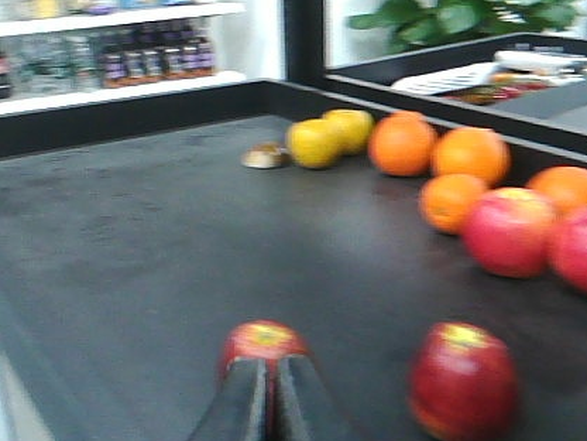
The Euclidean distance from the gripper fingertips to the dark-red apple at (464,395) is 0.384 m.
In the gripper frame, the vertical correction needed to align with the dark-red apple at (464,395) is 0.199 m down.
